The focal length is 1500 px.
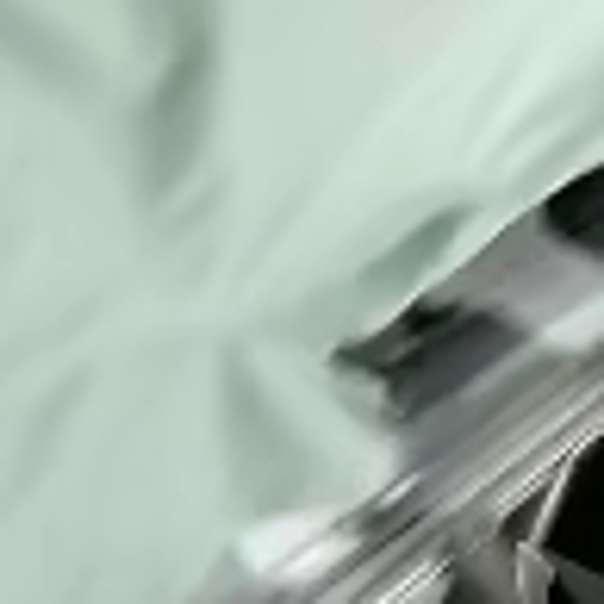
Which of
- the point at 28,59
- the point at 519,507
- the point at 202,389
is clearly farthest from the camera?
the point at 519,507

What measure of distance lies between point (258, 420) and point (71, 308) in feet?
0.420

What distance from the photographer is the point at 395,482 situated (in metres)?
0.637

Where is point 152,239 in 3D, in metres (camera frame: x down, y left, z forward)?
(-0.015, 0.037, 0.366)

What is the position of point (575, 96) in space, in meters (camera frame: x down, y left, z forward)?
(-0.072, -0.095, 0.535)

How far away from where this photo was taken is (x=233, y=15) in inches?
13.41

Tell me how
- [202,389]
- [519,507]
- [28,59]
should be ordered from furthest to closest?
[519,507], [202,389], [28,59]

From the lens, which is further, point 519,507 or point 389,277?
point 519,507

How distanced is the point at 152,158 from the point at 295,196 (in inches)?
2.80

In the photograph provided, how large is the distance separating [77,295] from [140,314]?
0.095ft

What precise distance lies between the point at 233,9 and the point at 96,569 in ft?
0.580

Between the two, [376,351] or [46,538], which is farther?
[376,351]

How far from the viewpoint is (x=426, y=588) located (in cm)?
70.5

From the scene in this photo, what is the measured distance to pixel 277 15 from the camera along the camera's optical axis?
1.165ft

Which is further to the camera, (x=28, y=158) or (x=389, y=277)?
(x=389, y=277)

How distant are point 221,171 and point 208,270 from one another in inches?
1.27

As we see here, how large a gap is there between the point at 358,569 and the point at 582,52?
9.70 inches

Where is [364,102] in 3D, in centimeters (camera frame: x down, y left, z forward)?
(-5.4, -1.7, 41.3)

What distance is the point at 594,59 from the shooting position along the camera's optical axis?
530 mm

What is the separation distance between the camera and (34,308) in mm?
340

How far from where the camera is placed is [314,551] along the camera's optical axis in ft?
1.953

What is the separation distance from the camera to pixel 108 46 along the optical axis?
0.313 meters

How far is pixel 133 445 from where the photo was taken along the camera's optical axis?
0.412m
